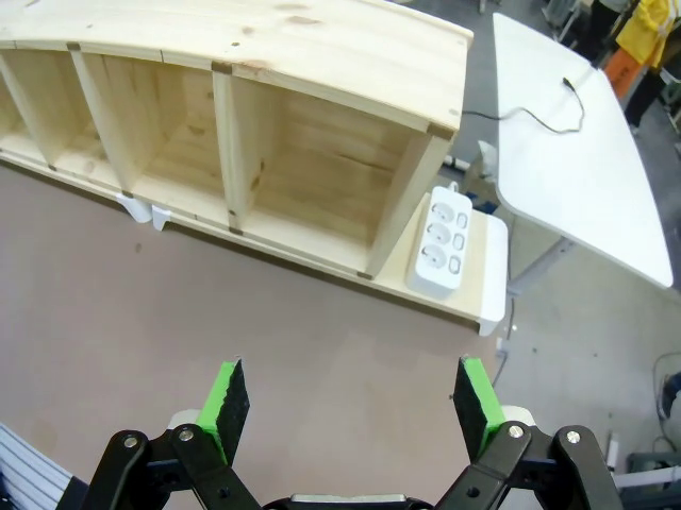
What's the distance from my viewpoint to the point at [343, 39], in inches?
Approximately 12.6in.

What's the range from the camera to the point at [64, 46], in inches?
Approximately 11.3in.

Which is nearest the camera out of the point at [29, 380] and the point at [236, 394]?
The point at [236, 394].

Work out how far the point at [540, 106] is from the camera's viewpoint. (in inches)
Approximately 39.6in.

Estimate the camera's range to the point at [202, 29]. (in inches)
Approximately 11.9in.

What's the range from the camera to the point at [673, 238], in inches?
Approximately 87.9in.

